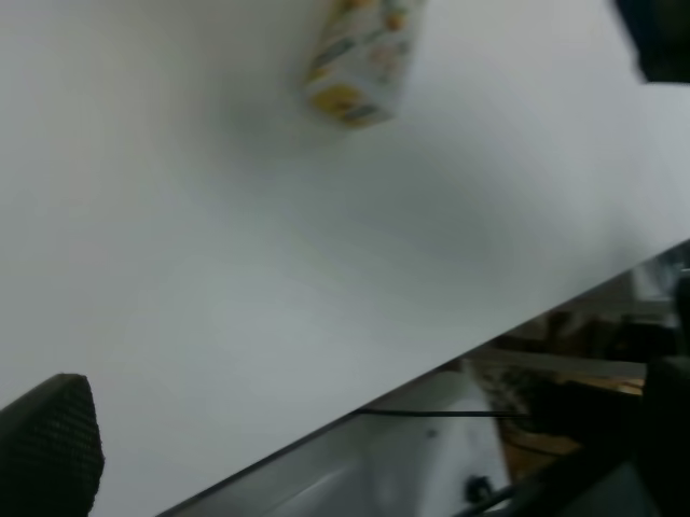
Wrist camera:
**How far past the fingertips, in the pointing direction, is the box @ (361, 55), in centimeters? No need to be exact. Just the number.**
26

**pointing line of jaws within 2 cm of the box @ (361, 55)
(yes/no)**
no

